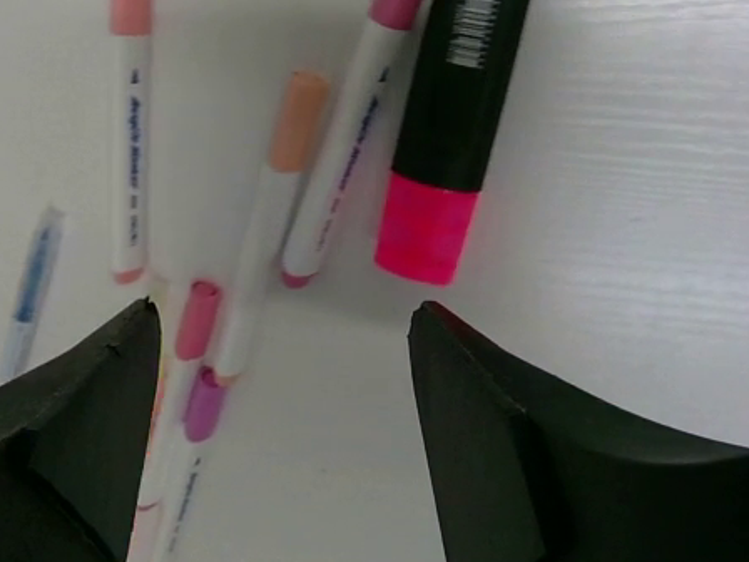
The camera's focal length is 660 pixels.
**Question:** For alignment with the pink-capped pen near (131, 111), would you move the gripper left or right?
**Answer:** left

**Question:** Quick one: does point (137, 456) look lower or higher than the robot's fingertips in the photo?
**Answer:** lower

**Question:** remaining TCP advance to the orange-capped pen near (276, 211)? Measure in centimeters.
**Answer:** ~6.7 centimeters

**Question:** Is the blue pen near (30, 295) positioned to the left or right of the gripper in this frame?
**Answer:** left

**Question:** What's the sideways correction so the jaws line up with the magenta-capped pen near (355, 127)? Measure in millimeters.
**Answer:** right by 21 millimeters

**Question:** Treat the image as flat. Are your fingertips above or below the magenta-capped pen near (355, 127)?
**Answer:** below

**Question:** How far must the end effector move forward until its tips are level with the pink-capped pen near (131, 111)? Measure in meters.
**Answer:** ~0.094 meters

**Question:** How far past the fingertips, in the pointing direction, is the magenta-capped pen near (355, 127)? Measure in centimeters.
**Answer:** ~7.0 centimeters

